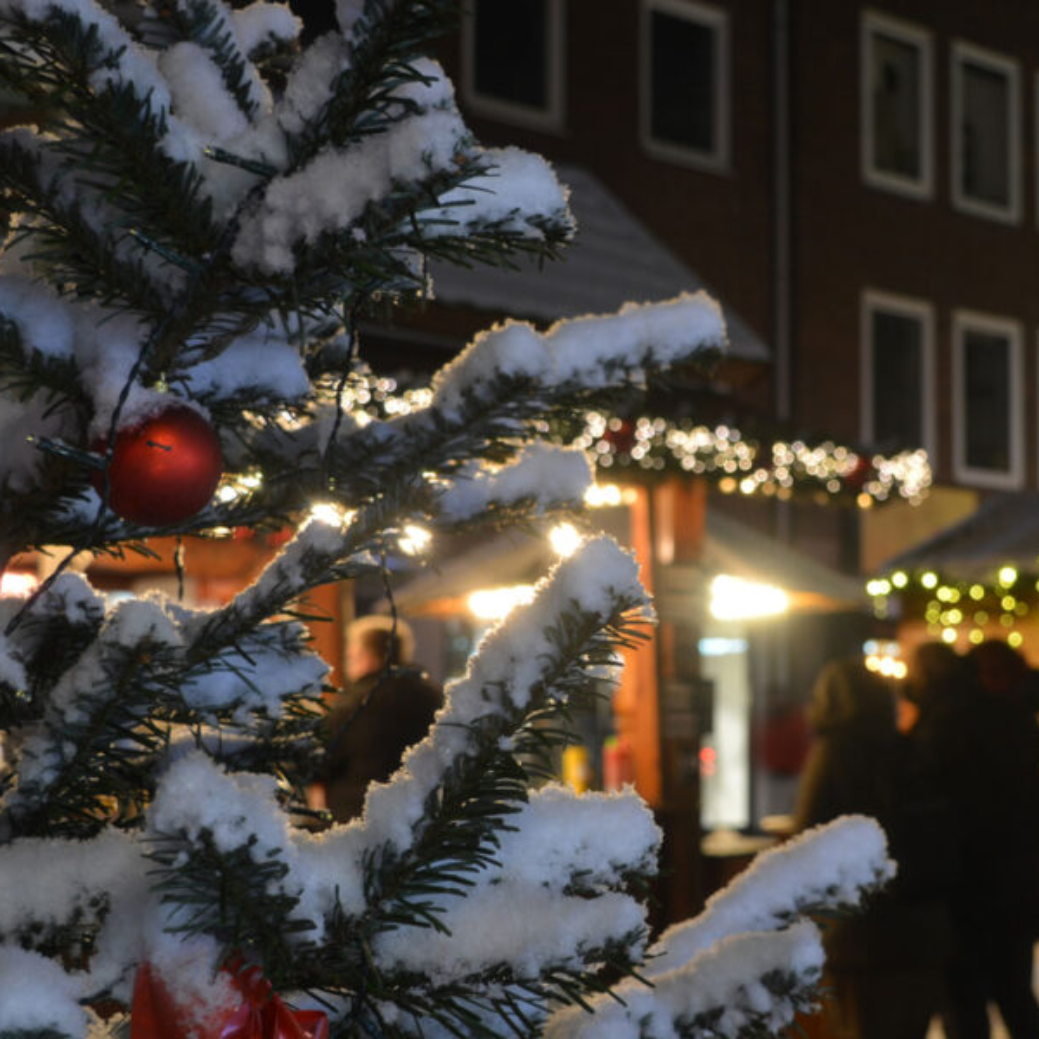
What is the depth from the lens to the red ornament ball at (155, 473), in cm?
136.7
